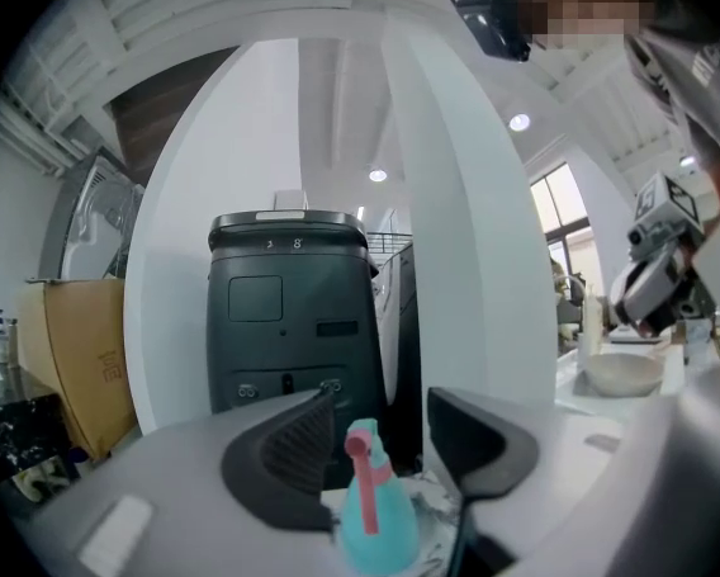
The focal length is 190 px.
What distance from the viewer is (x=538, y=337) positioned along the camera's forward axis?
25.0 cm

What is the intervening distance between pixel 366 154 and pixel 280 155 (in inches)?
185.41

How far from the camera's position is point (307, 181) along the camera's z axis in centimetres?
628.1

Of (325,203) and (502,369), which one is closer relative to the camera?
(502,369)

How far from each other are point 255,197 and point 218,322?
111.2cm

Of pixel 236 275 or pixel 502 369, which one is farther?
pixel 236 275

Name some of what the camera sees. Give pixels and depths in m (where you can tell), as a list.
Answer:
- cardboard box (77, 364)
- teal spray bottle (378, 519)
- white bowl (621, 374)
- black printer (302, 312): 0.513 m
- wide white column (437, 223): 0.359 m

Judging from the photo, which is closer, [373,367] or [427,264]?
[427,264]

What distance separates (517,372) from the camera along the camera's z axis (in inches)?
9.29

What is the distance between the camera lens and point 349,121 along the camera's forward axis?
14.186 feet

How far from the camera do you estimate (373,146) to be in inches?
199.70

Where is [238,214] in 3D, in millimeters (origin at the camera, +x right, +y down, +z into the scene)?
(-333, -201, 468)

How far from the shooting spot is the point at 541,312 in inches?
10.15

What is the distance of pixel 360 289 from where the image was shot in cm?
57.9

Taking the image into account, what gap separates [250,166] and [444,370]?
1526 mm

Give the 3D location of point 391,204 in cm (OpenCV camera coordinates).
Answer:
(118.4, -331.1, 712.8)

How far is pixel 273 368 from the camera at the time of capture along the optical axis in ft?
1.56

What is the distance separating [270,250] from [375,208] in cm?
745.6
